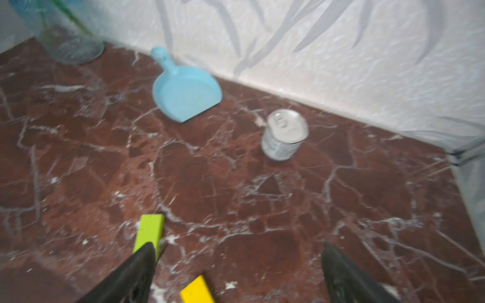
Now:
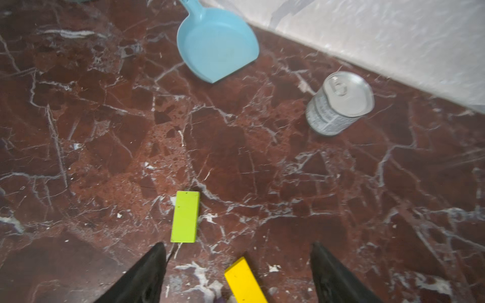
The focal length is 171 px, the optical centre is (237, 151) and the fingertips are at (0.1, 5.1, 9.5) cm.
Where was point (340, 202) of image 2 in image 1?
[293, 217]
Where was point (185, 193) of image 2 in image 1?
[148, 217]
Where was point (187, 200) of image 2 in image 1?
[150, 222]
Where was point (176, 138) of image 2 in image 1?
[146, 169]
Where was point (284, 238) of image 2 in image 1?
[241, 255]
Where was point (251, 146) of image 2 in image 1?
[213, 172]
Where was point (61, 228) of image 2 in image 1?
[26, 257]
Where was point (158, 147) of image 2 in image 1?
[129, 178]
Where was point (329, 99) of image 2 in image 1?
[272, 130]
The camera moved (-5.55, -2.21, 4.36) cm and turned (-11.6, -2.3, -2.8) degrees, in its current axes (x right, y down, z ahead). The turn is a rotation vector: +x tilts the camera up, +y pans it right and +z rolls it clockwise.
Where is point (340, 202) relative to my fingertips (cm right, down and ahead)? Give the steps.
In image 1: (293, 217)
Lens distortion: small
Corrected for the turn = (293, 217) rotated by (11.6, 2.3, 2.8) degrees = (295, 183)
Disparity in x = 295 - 340 = -45 px
Pixels from centre = 295 - 237 = 58 px
Depth = (focal length · move right - pixels from centre · move ahead) / disparity = (171 · (-5.55) - 58 · 4.36) / (-45) = (-949.05 - 252.88) / (-45) = -1201.93 / (-45) = 26.7 cm
Right of the camera ≈ 16.2 cm
Down from the camera ≈ 7.4 cm
From the fingertips = (right, down, depth) - fingertips = (16.2, 7.4, 26.7) - (0.1, 5.1, 9.5) = (16.1, 2.3, 17.2) cm
Is that point where the fingertips would close? no
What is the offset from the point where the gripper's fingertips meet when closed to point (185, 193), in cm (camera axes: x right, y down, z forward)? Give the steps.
In image 1: (148, 217)
Lens distortion: small
Corrected for the turn = (148, 217) rotated by (11.6, 2.3, 2.8) degrees = (159, 175)
Disparity in x = 159 - 185 = -26 px
Pixels from centre = 159 - 237 = -78 px
Depth = (focal length · move right - pixels from centre · move ahead) / disparity = (171 · (-5.55) - (-78) · 4.36) / (-26) = (-949.05 - (-340.08)) / (-26) = -608.97 / (-26) = 23.4 cm
Right of the camera ≈ -7.1 cm
Down from the camera ≈ 5.4 cm
From the fingertips = (right, down, depth) - fingertips = (-7.1, 5.4, 23.4) - (0.1, 5.1, 9.5) = (-7.2, 0.3, 13.9) cm
Is that point where the fingertips would close? no
